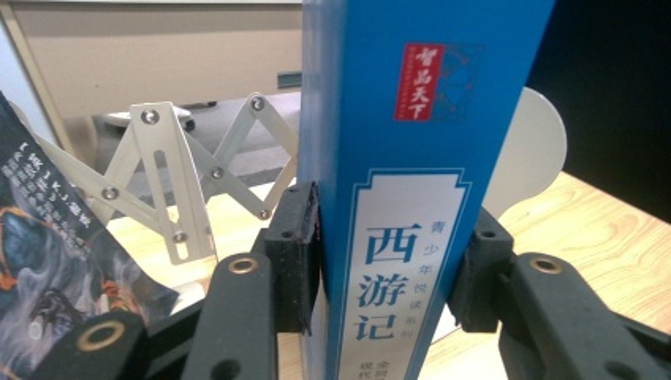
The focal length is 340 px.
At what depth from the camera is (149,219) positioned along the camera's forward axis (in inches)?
9.83

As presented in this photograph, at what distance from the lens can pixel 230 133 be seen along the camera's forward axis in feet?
0.80

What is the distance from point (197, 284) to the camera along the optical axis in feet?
0.94

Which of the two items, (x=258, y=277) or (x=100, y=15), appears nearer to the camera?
(x=258, y=277)

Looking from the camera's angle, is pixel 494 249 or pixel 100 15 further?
pixel 100 15

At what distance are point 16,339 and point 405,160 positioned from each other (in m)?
0.17

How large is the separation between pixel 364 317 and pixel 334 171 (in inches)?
1.63

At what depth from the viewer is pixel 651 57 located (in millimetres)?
871

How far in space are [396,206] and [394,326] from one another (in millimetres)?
38

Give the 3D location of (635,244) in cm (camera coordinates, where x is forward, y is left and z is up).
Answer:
(36.8, -32.3, -5.9)

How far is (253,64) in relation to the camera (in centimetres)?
136.6

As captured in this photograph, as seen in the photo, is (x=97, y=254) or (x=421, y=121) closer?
(x=421, y=121)

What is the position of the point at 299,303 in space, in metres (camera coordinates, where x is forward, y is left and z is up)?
(0.076, 0.008, -0.025)

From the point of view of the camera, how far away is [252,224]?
35.6cm

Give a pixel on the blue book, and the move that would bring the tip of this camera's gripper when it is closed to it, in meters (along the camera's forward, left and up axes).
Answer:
(410,159), offset (-0.053, -0.003, 0.013)

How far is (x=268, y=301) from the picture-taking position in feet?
0.20

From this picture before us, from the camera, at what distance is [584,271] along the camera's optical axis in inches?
12.96

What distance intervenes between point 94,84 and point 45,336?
50.82 inches
